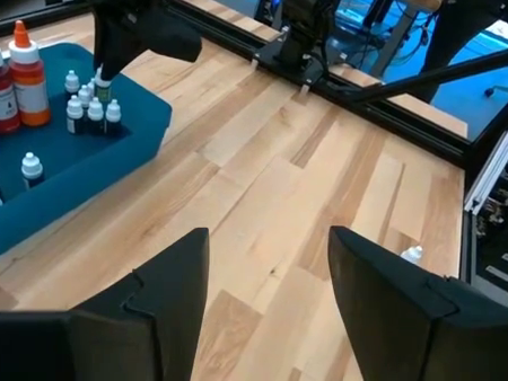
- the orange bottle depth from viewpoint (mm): 387
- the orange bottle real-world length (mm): 118
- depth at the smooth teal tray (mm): 341
